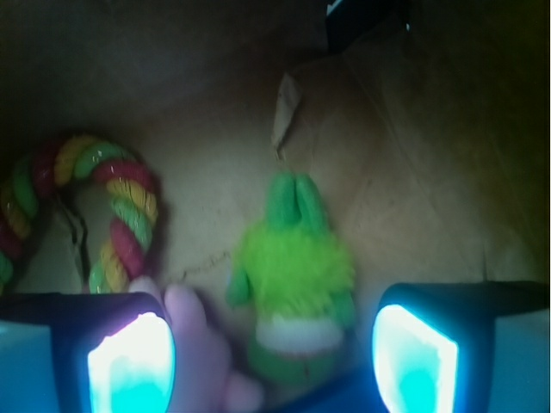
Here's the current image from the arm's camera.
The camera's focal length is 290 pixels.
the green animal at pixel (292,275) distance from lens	3.8in
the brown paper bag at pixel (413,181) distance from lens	5.2in
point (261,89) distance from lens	5.4in
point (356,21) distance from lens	4.7in
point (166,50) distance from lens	4.6in
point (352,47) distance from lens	5.0in
